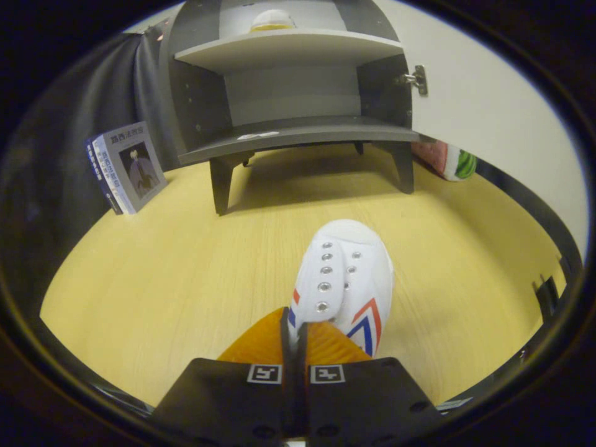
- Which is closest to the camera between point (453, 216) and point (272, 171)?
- point (453, 216)
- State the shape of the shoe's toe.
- Rounded
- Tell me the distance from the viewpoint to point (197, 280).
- around 21.8 centimeters
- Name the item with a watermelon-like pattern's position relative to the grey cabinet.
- To the right of the cabinet
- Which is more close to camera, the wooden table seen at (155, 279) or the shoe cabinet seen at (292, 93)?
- the wooden table
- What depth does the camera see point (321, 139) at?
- around 24.8 centimeters
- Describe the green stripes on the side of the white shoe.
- The stripes on the white shoe are red and blue, not green.
